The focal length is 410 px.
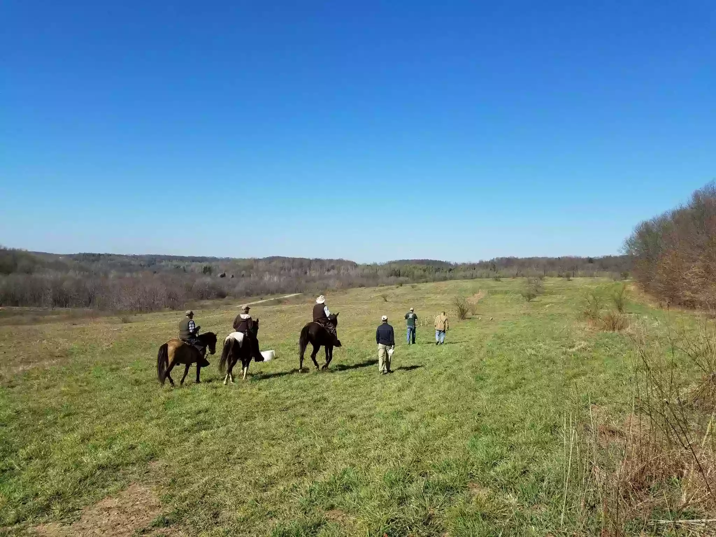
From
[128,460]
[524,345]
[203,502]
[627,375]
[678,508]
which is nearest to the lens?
[678,508]

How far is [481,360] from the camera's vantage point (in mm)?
14539

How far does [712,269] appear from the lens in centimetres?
2362

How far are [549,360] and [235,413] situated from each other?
33.7 ft

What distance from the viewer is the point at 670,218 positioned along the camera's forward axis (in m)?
51.0

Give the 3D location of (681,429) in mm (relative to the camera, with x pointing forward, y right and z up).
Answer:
(4289, 3385, -1680)

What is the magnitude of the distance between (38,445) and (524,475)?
29.9 ft

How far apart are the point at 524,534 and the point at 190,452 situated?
598 cm

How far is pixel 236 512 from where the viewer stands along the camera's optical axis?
5328 millimetres

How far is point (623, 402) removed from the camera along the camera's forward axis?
8.20 meters

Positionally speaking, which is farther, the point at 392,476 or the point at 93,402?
the point at 93,402

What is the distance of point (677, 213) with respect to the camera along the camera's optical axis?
48.0 m

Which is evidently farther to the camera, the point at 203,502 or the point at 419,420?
the point at 419,420

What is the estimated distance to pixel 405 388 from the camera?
11.5 meters

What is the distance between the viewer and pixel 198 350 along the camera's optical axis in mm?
13258

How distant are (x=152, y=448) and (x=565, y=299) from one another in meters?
53.3

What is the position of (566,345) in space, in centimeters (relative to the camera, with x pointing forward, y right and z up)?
(1655, 843, -311)

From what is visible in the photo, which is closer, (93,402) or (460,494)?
(460,494)

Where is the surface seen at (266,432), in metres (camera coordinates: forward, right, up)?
(8.48, -1.89, -3.39)

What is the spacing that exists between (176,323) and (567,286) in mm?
59482

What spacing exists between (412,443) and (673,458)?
11.9 ft

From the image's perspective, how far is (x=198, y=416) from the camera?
9.67 m

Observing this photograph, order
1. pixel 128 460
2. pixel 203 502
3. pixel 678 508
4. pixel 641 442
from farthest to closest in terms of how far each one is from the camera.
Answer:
pixel 128 460, pixel 203 502, pixel 641 442, pixel 678 508
